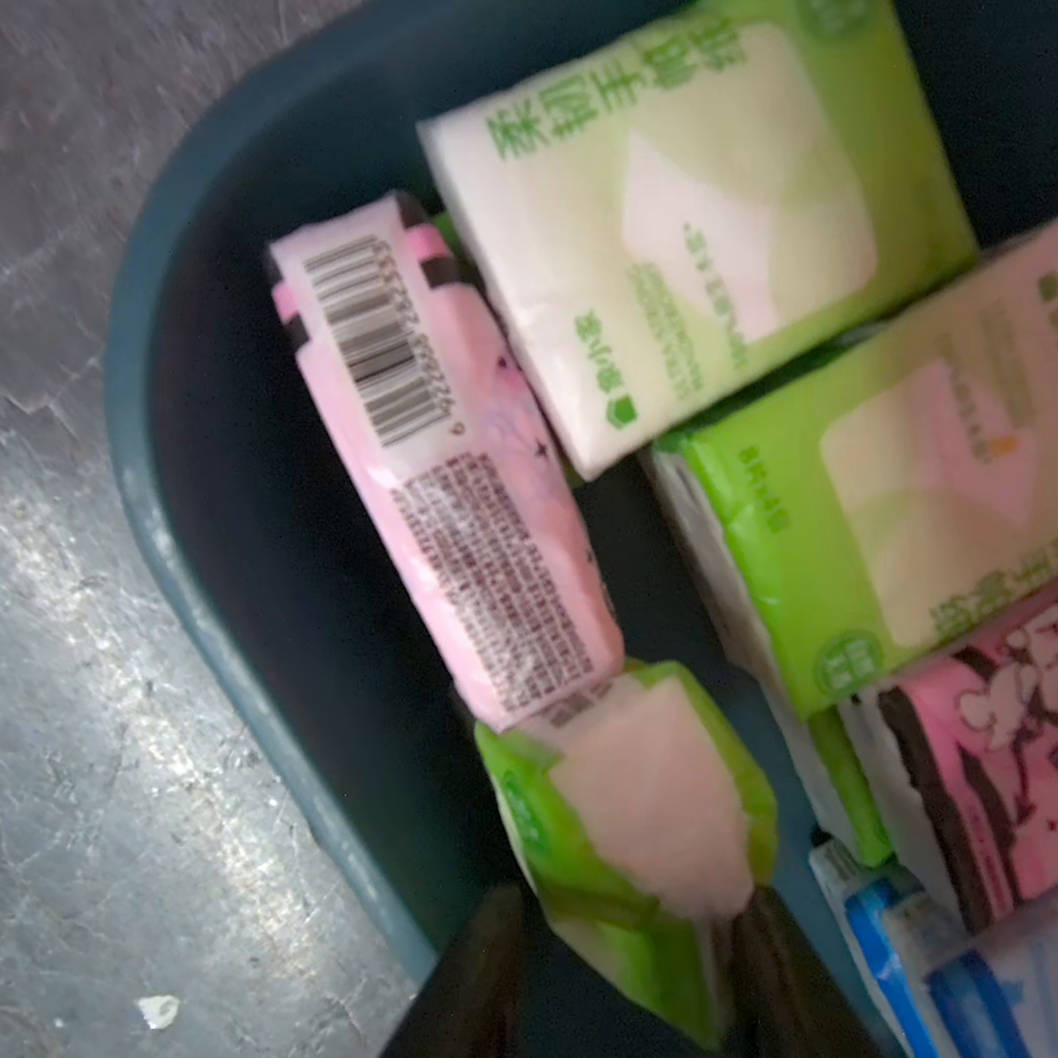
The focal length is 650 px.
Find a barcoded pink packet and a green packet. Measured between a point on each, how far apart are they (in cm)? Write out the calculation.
Barcoded pink packet: at (409, 367), depth: about 9.4 cm
Green packet: at (888, 491), depth: about 10.5 cm
Gap in the image plane: about 7.6 cm
Depth gap = 10.5 - 9.4 = 1.1 cm
Distance = sqrt(gap in the image plane^2 + depth gap^2) = sqrt(7.6^2 + 1.1^2) = 7.7 cm
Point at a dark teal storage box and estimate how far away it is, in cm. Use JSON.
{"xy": [1047, 83], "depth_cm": 10.8}
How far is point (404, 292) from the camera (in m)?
0.093
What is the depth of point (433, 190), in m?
0.100
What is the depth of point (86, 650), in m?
0.143
